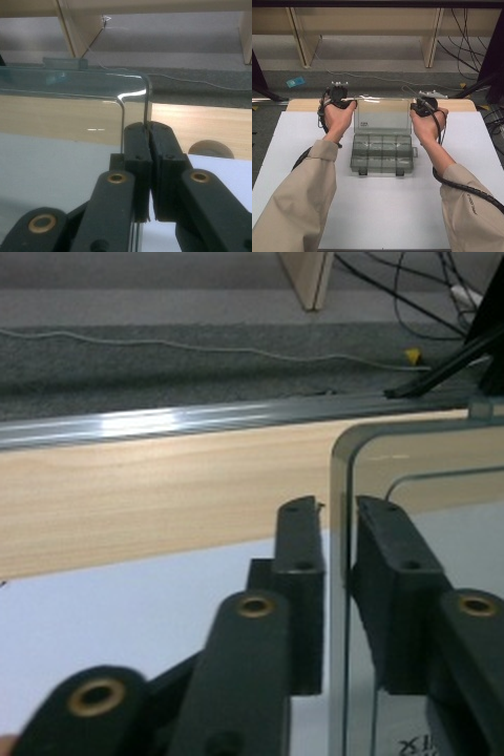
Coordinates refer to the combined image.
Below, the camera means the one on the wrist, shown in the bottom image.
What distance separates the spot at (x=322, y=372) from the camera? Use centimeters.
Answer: 139.0 centimeters
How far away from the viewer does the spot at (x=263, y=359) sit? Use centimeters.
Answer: 143.2 centimeters
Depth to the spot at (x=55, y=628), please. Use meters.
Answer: 0.299 meters
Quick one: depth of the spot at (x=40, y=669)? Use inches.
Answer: 11.3 inches
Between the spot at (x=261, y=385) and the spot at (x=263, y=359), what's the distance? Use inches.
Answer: 3.7 inches
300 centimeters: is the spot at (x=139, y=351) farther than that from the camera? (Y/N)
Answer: N
